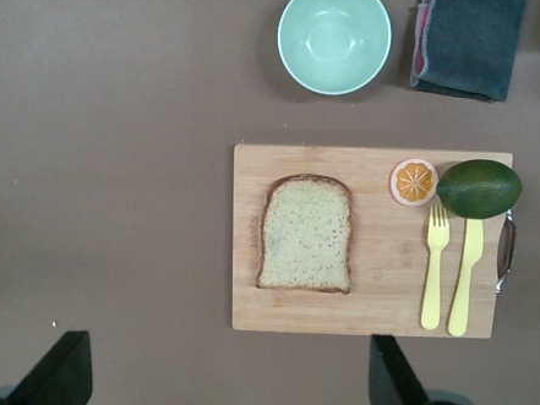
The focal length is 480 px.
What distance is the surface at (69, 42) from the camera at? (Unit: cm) 55.7
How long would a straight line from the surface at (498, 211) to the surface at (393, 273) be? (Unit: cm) 14.8
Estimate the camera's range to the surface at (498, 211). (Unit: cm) 51.3
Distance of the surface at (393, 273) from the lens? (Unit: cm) 59.7
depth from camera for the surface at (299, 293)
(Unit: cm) 60.8
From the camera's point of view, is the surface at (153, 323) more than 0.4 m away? yes
